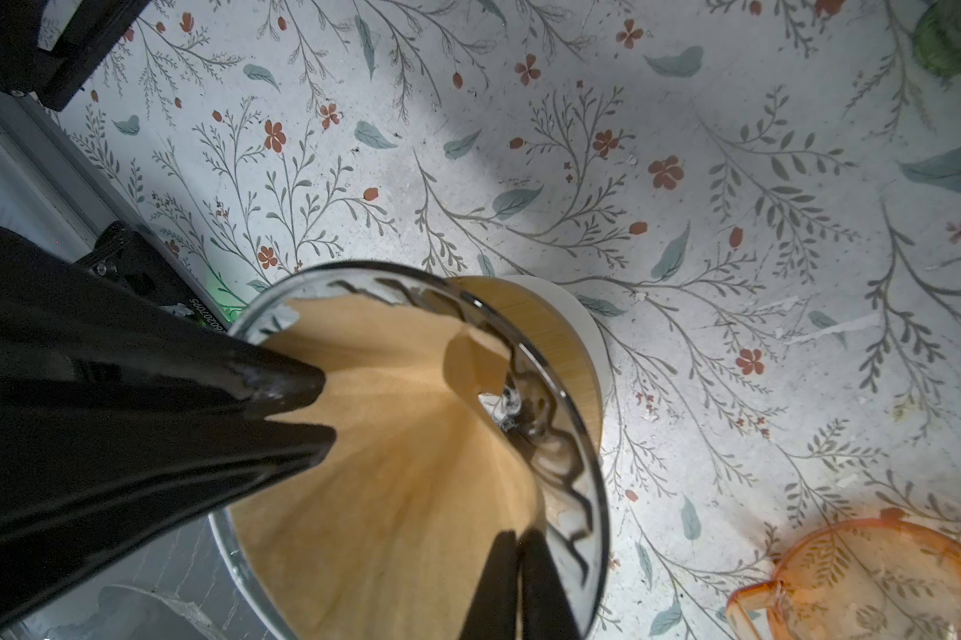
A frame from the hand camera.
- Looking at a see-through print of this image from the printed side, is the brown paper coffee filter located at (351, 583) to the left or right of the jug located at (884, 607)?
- left
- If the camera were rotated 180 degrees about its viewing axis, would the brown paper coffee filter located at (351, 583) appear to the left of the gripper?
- no
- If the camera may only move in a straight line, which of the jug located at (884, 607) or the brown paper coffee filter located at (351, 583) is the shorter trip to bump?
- the brown paper coffee filter
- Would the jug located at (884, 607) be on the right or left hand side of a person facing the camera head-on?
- left
